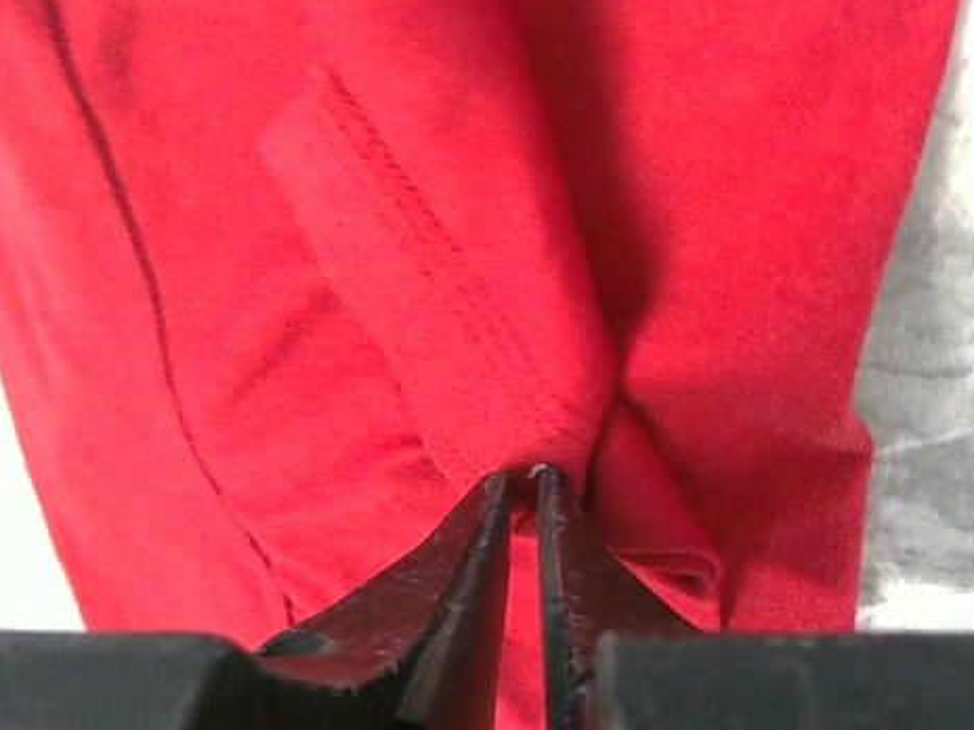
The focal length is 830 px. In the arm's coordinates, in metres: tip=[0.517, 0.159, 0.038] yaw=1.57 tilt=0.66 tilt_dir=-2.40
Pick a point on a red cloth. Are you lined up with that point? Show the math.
Red cloth: pixel (355, 200)
Spot straight below the gripper: (522, 492)
Error right in the picture ≈ -0.034 m
Error up in the picture ≈ 0.049 m
Picture right, in the arm's axes = (cos(yaw), sin(yaw)) = (cos(1.57), sin(1.57)) = (0.001, 1.000)
Picture up, in the arm's axes = (-sin(yaw), cos(yaw)) = (-1.000, 0.001)
Move = error right × picture right + error up × picture up = -0.034 × (0.001, 1.000) + 0.049 × (-1.000, 0.001) = (-0.049, -0.034) m
New position = tip + move = (0.517, 0.159) + (-0.049, -0.034) = (0.468, 0.125) m
Distance to move = √((-0.049)² + (-0.034)²) = 0.060 m
Lined up (within 0.02 m)? 0.060 ≥ 0.02, so no
